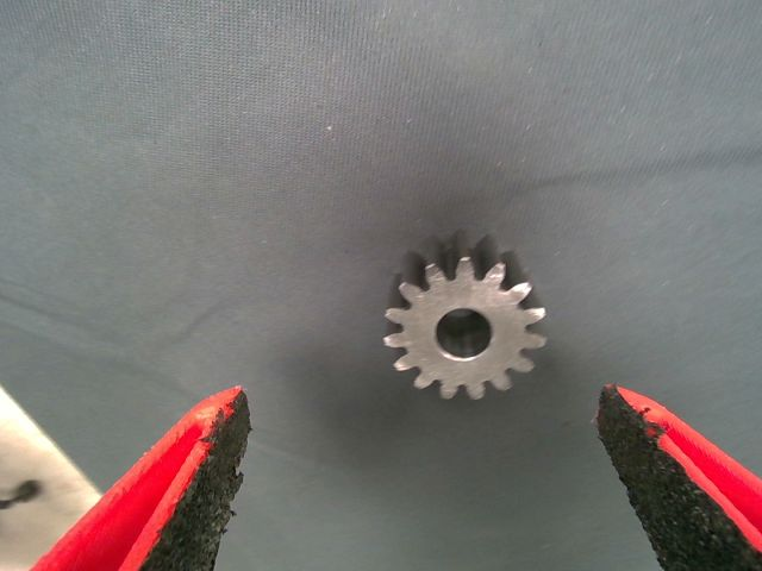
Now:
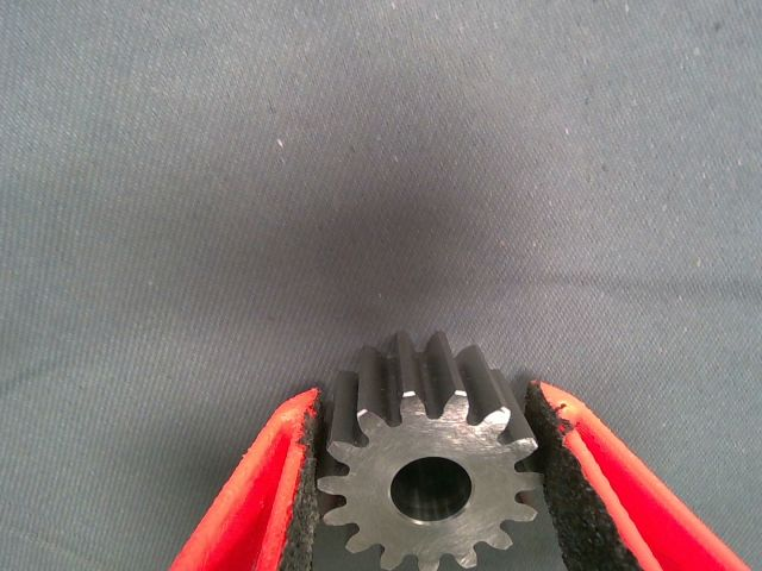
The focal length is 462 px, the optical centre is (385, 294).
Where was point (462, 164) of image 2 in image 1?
[457, 113]
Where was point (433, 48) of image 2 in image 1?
[419, 36]
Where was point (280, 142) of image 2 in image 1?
[329, 127]
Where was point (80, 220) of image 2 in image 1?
[215, 208]
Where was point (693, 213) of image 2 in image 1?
[648, 108]
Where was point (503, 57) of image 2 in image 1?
[469, 29]
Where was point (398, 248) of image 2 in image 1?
[424, 183]
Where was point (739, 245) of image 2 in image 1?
[696, 125]
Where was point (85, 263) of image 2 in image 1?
[222, 236]
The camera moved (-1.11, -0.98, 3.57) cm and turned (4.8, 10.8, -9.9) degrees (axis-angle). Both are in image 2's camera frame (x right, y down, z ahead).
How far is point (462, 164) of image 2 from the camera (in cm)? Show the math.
Same point in image 1: (457, 113)
Lens distortion: small
Without the rotation = (457, 113) rotated by (-4.8, -10.8, 9.9) degrees = (394, 166)
Parallax in x = 394 - 462 = -68 px
Pixels from centre = 394 - 385 = 9 px
Depth = (focal length · move right - pixels from centre · move ahead) / parallax = (462 · (-1.11) - 9 · 3.57) / (-68) = (-512.82 - 32.13) / (-68) = -544.95 / (-68) = 8.0 cm
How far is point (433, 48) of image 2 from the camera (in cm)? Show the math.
Same point in image 1: (419, 36)
Lens distortion: small
Without the rotation = (419, 36) rotated by (-4.8, -10.8, 9.9) degrees = (371, 87)
Parallax in x = 371 - 433 = -62 px
Pixels from centre = 371 - 385 = -14 px
Depth = (focal length · move right - pixels from centre · move ahead) / parallax = (462 · (-1.11) - (-14) · 3.57) / (-62) = (-512.82 - (-49.98)) / (-62) = -462.84 / (-62) = 7.5 cm
